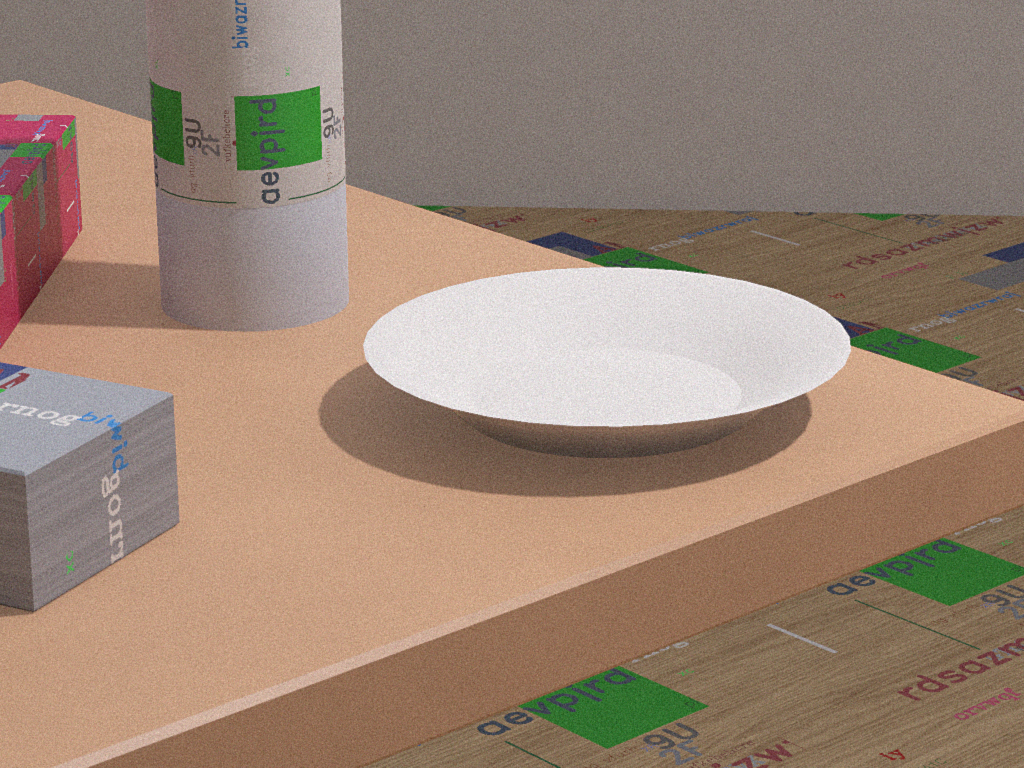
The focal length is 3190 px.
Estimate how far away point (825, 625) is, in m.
2.623
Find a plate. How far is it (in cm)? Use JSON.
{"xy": [607, 357], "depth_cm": 95.2}
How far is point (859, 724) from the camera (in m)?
2.448
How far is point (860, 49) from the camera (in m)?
3.665
